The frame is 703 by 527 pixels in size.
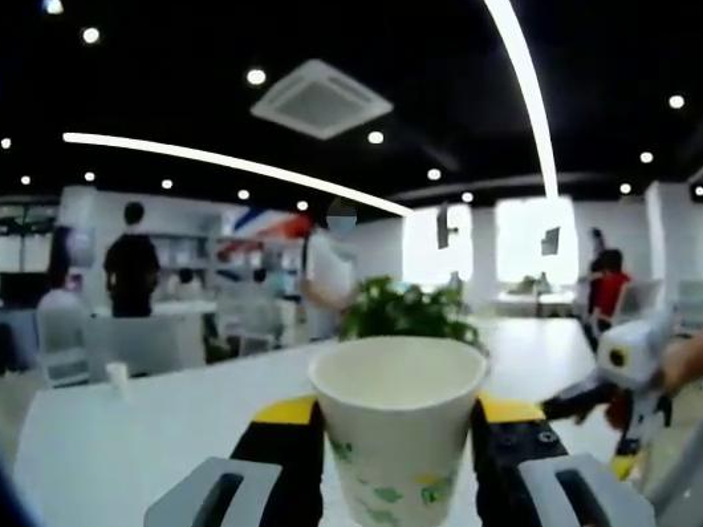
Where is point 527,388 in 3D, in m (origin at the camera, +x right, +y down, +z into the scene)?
(0.471, 0.341, 0.607)

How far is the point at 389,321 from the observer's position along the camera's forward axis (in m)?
0.67

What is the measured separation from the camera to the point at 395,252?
6511 millimetres

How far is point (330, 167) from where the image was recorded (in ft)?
15.13

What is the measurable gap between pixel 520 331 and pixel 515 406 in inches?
59.69

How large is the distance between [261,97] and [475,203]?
484.3 cm

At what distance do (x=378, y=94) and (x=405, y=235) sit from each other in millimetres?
4620

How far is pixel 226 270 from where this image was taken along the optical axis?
194.49 inches

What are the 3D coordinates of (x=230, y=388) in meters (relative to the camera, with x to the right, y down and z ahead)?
(-0.369, 0.355, 0.721)

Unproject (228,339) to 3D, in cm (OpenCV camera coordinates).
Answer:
(-120.2, 70.2, 248.1)

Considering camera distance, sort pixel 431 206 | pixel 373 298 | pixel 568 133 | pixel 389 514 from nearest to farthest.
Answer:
pixel 389 514 < pixel 373 298 < pixel 568 133 < pixel 431 206

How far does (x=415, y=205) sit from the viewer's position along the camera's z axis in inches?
245.66

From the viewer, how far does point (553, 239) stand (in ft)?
7.57

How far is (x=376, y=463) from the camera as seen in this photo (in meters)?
0.08

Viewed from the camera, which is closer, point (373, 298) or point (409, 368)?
point (409, 368)

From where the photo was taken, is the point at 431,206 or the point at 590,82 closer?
the point at 590,82

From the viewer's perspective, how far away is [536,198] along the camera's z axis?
15.081ft

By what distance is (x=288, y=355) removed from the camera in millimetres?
1090

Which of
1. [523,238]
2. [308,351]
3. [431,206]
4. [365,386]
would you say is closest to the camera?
[365,386]

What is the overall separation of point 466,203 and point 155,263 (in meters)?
5.58

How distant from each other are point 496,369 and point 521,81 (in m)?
2.05

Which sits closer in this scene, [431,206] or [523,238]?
[523,238]

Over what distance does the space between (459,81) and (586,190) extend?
3861 millimetres
